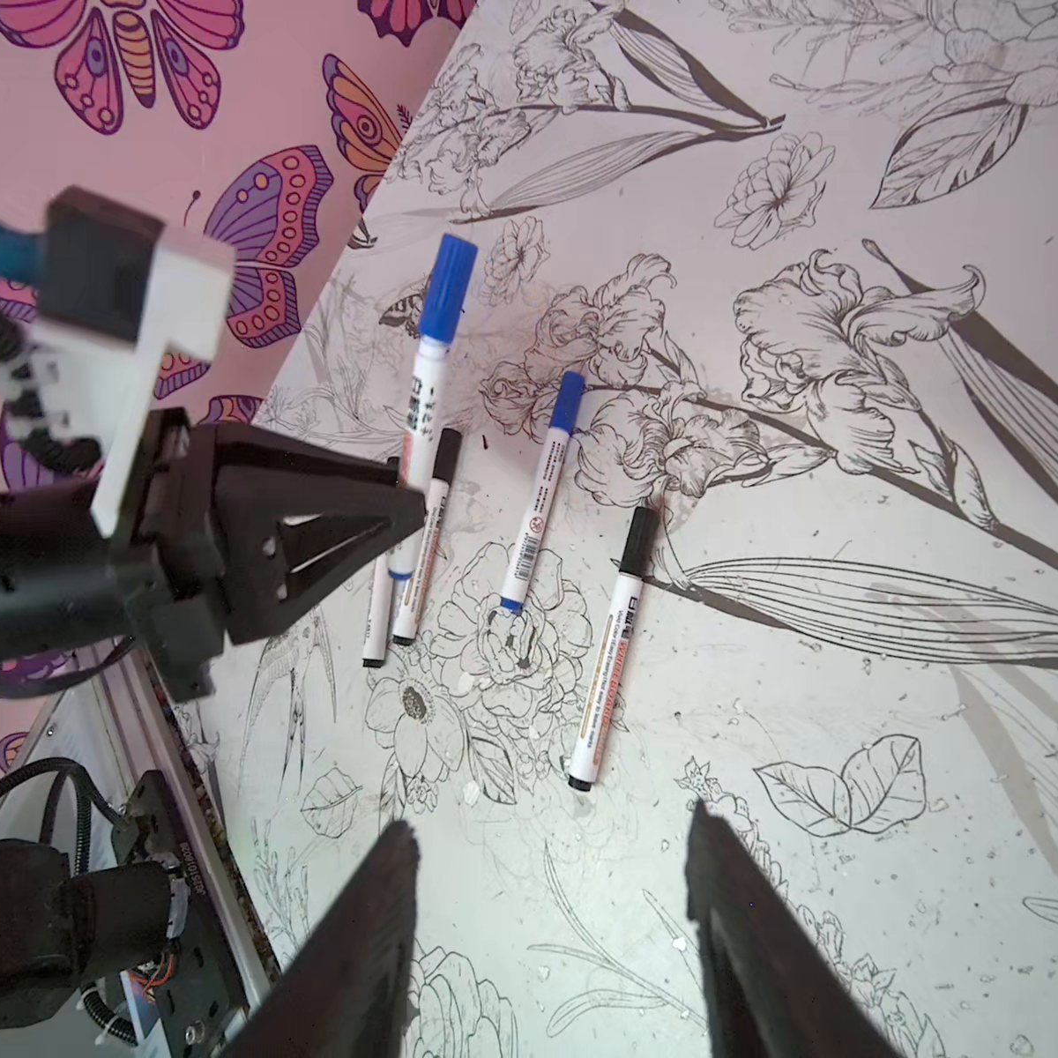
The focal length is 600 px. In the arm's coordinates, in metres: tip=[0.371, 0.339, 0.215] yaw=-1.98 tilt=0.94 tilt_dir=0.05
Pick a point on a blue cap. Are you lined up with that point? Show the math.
Blue cap: at (456, 258)
Where the gripper would land if lowered straight down: (787, 782)
Offset right in the image: about -0.060 m
Offset up in the image: about 0.168 m
Image right, in the arm's axes = (cos(yaw), sin(yaw)) = (cos(-1.98), sin(-1.98)) = (-0.398, -0.917)
Image up, in the arm's axes = (-sin(yaw), cos(yaw)) = (0.917, -0.398)
Move = offset right * image right + offset up * image up = -0.060 * (-0.398, -0.917) + 0.168 * (0.917, -0.398) = (0.178, -0.012) m
Target = tip + move = (0.371, 0.339) + (0.178, -0.012) = (0.549, 0.327) m
Length of the move = sqrt(0.178^2 + (-0.012)^2) = 0.178 m
Lined up (within 0.02 m)? 0.178 >= 0.02, so no
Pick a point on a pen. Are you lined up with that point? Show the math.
Pen: at (532, 526)
Where the gripper would land if lowered straight down: (787, 782)
Offset right in the image: about -0.120 m
Offset up in the image: about 0.126 m
Image right, in the arm's axes = (cos(yaw), sin(yaw)) = (cos(-1.98), sin(-1.98)) = (-0.398, -0.917)
Image up, in the arm's axes = (-sin(yaw), cos(yaw)) = (0.917, -0.398)
Move = offset right * image right + offset up * image up = -0.120 * (-0.398, -0.917) + 0.126 * (0.917, -0.398) = (0.163, 0.060) m
Target = tip + move = (0.371, 0.339) + (0.163, 0.060) = (0.534, 0.399) m
Length of the move = sqrt(0.163^2 + 0.060^2) = 0.174 m
Lined up (within 0.02 m)? 0.174 >= 0.02, so no
